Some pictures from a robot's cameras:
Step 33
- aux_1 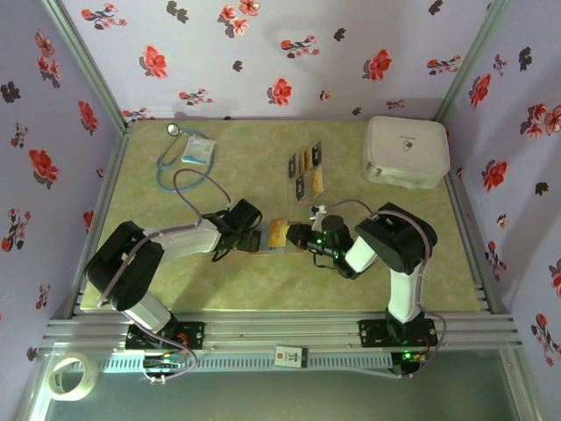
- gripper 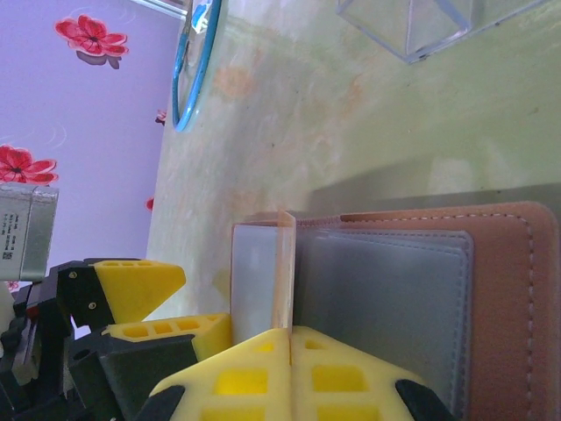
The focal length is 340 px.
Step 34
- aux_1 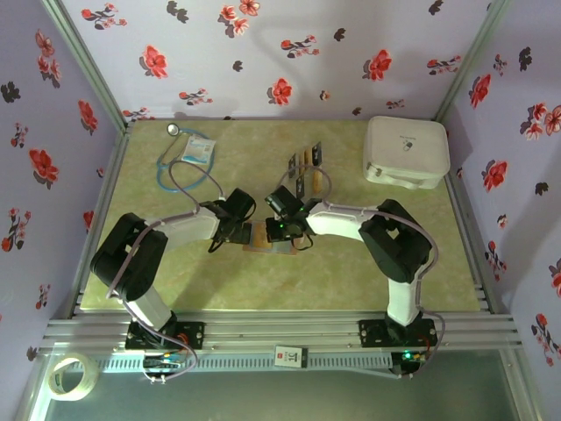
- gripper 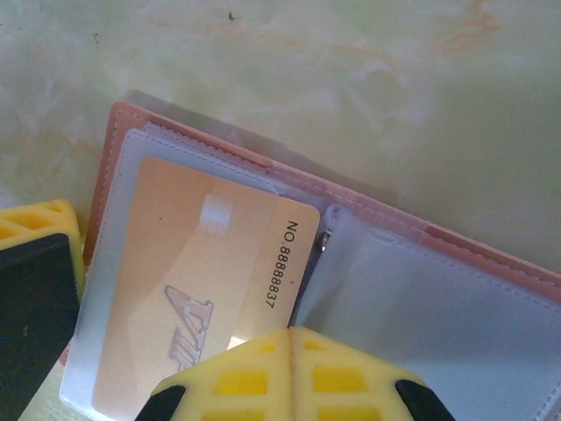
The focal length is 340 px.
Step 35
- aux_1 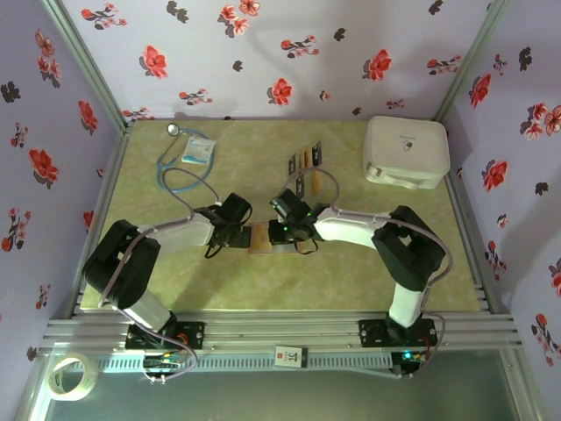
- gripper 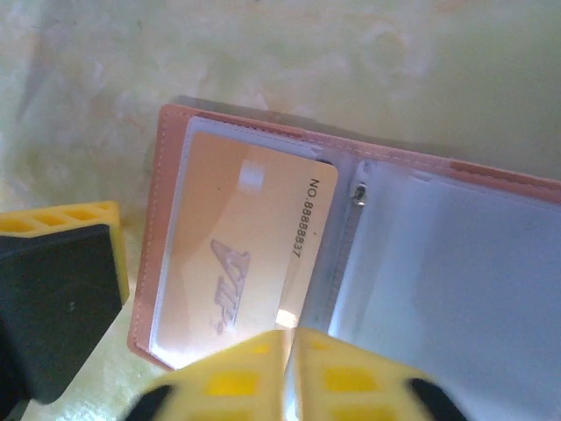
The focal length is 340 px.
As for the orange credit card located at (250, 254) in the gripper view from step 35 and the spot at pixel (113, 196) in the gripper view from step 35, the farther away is the spot at pixel (113, 196) in the gripper view from step 35.
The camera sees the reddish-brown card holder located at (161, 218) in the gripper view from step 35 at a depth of fourteen centimetres.
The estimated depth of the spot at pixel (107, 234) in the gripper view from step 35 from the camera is eleven centimetres.
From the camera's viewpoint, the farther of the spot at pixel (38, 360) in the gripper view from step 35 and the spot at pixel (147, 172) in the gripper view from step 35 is the spot at pixel (147, 172) in the gripper view from step 35.
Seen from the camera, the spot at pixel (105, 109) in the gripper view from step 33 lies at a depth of sixty-three centimetres.
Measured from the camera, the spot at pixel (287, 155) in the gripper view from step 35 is eleven centimetres away.
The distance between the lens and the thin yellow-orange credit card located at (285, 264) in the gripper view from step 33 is thirteen centimetres.
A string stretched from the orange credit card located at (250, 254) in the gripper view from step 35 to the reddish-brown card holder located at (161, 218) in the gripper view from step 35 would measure four centimetres.
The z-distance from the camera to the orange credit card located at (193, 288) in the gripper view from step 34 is ten centimetres.
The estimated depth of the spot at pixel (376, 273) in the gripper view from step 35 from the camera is eleven centimetres.
